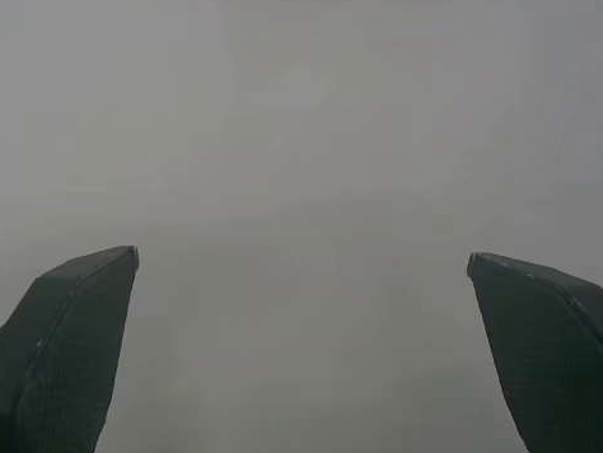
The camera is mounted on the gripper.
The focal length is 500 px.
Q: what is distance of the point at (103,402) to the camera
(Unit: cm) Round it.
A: It's 8cm away.
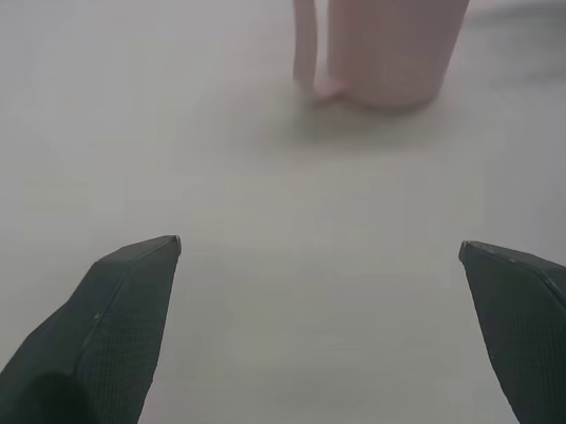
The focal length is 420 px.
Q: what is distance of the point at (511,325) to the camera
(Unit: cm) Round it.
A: It's 8cm away.
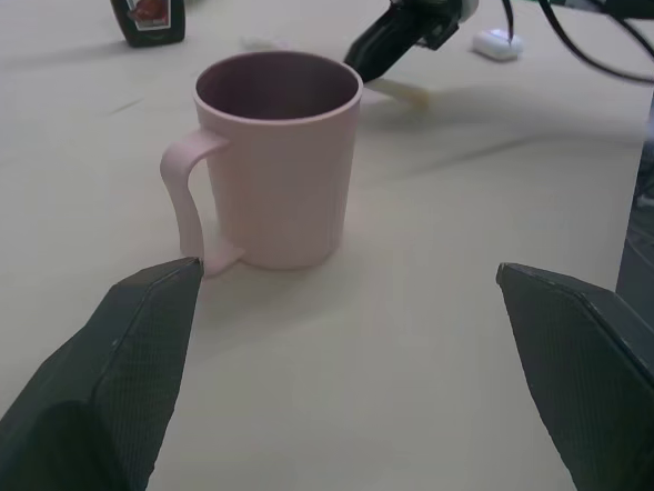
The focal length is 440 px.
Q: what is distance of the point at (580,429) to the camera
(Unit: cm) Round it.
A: It's 7cm away.
